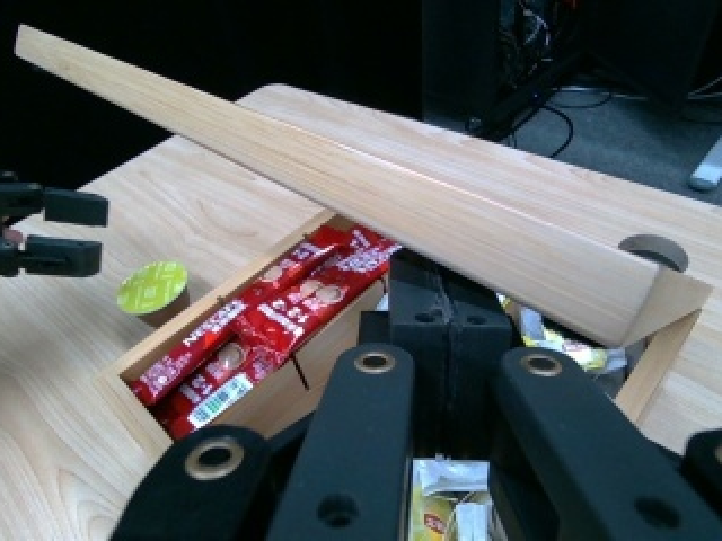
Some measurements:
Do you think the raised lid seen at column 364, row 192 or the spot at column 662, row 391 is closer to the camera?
The raised lid seen at column 364, row 192.

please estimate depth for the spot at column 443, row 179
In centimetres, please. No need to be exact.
48 centimetres.

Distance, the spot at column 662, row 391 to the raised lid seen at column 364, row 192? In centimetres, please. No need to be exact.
28 centimetres.

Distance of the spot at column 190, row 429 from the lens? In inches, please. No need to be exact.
9 inches.

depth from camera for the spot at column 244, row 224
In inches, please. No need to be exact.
19 inches.

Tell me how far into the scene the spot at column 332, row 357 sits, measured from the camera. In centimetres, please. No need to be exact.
28 centimetres.

